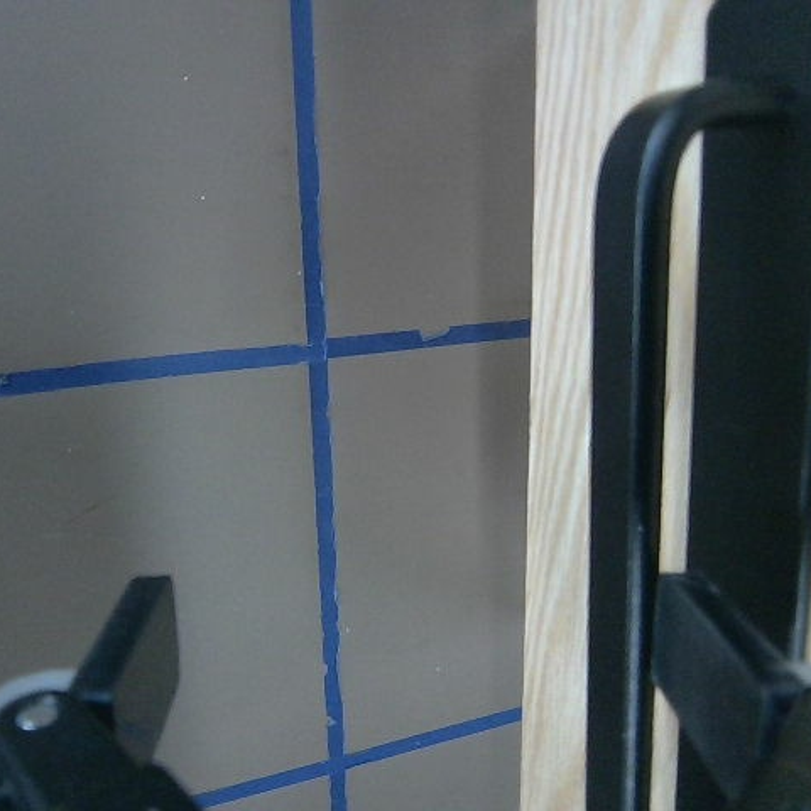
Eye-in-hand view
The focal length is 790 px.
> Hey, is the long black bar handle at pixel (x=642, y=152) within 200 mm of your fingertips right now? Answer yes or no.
yes
